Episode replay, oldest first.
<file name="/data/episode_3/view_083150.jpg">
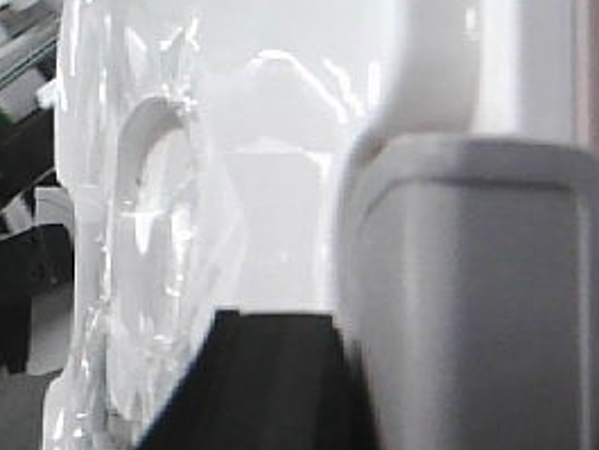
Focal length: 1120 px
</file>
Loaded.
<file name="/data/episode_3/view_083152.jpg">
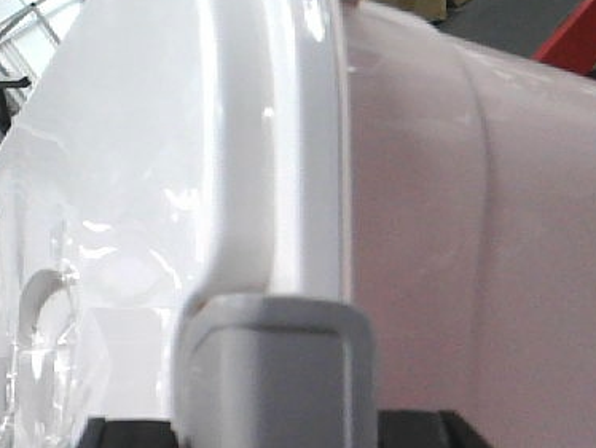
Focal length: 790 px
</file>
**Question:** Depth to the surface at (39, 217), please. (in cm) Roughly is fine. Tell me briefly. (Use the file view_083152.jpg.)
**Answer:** About 23 centimetres from the camera.

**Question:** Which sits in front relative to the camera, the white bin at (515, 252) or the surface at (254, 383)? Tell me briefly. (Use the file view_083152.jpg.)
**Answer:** The surface at (254, 383).

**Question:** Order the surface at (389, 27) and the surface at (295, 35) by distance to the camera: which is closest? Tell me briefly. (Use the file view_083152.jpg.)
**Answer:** The surface at (295, 35), I think.

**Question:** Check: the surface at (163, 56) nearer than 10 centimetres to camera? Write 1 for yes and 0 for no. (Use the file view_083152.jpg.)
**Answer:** 0

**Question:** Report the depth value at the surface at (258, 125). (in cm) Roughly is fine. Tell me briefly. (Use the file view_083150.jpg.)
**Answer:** Somewhere near 19 centimetres.

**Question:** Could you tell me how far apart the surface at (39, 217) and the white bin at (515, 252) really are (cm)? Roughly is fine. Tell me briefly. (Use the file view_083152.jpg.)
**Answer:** 14 centimetres or so.

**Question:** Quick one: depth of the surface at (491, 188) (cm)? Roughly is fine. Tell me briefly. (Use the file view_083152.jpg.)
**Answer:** Estimated at 17 centimetres.

